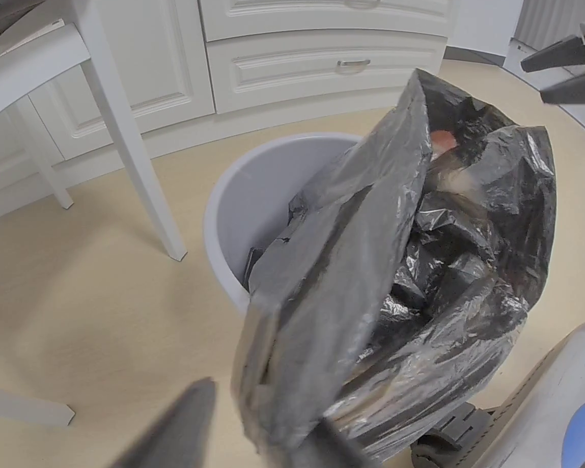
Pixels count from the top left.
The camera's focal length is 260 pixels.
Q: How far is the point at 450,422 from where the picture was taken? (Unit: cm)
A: Approx. 22.6 cm
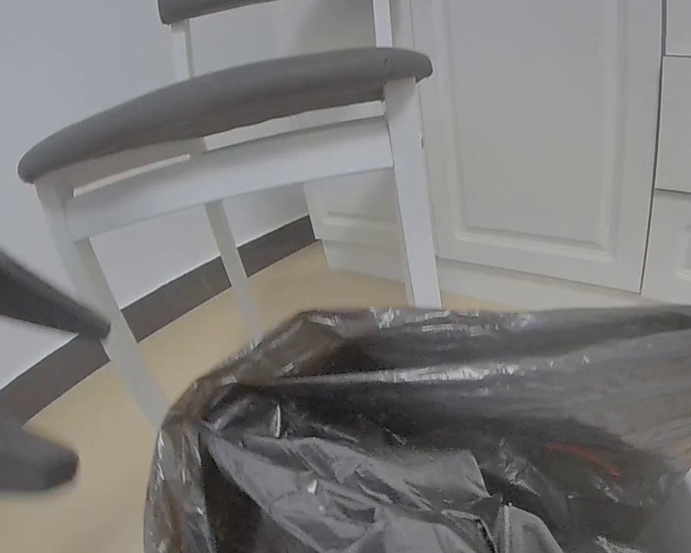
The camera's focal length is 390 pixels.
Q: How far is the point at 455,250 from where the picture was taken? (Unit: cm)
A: Approx. 74.5 cm
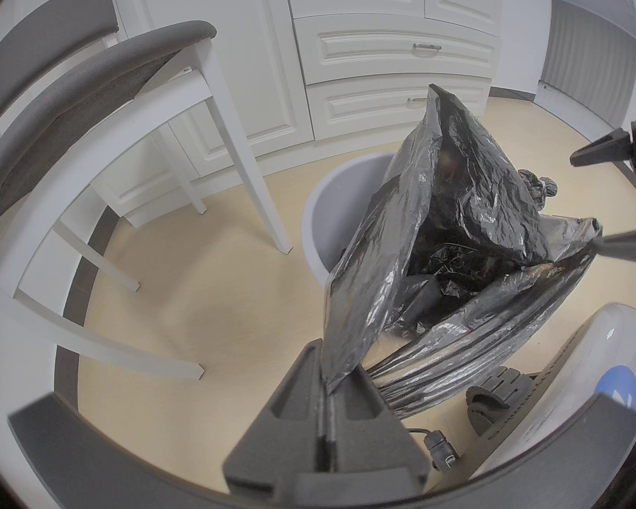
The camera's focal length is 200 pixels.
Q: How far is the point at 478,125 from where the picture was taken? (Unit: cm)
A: Approx. 9.9 cm
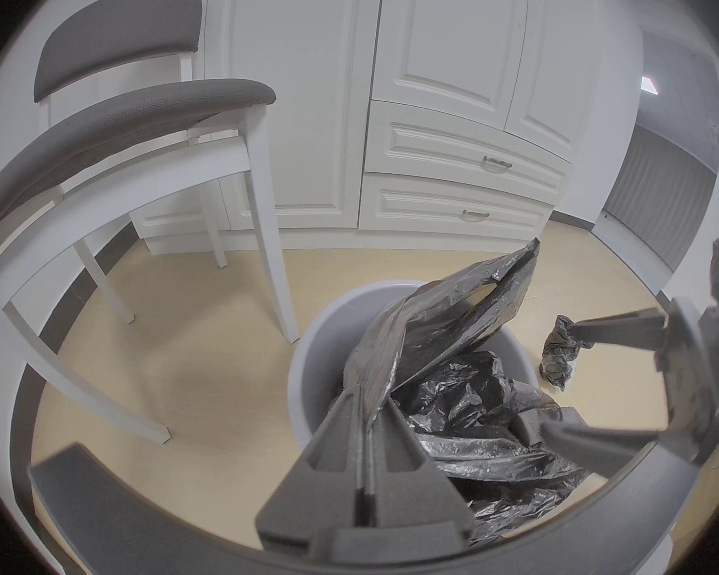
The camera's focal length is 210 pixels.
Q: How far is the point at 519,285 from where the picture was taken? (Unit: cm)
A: Approx. 9.9 cm
